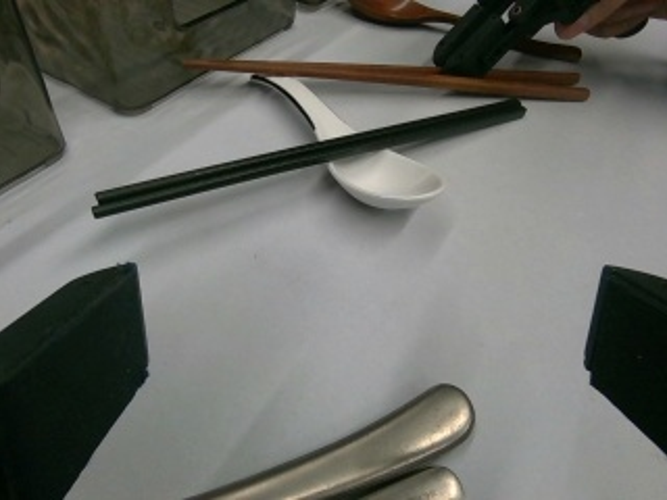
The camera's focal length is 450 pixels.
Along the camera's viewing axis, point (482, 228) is 20.5 cm out.
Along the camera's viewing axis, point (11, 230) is 16.6 cm out.
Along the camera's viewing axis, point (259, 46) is 27.9 cm out.
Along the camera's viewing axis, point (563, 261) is 19.9 cm out.
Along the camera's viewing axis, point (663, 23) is 41.5 cm out.
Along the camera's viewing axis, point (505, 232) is 20.6 cm out.
